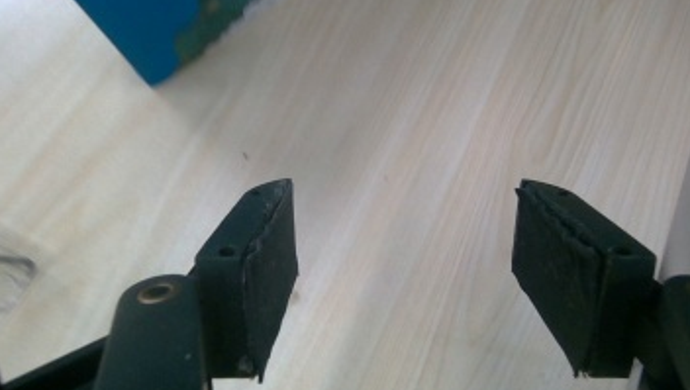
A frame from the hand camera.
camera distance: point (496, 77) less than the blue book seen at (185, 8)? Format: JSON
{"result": false}
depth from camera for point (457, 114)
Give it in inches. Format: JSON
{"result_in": 8.6}
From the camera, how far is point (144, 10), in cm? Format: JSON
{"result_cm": 17.8}
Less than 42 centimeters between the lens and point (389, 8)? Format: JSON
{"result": true}
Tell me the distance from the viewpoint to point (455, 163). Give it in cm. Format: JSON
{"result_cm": 21.1}
